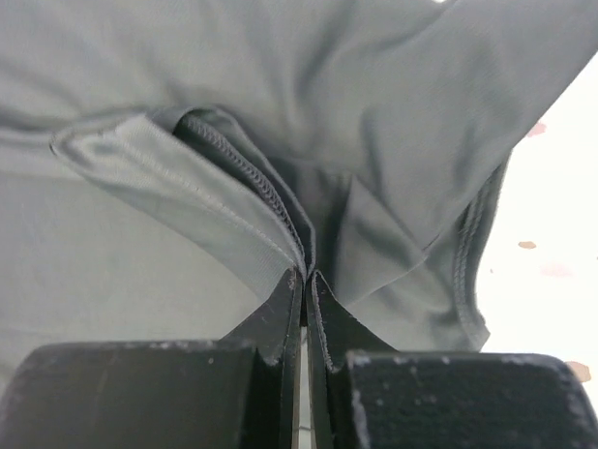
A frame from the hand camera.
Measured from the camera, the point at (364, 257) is 177 mm away.
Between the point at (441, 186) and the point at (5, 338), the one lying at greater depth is the point at (5, 338).
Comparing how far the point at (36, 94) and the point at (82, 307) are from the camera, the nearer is the point at (36, 94).
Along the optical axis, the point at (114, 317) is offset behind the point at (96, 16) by 76 mm.
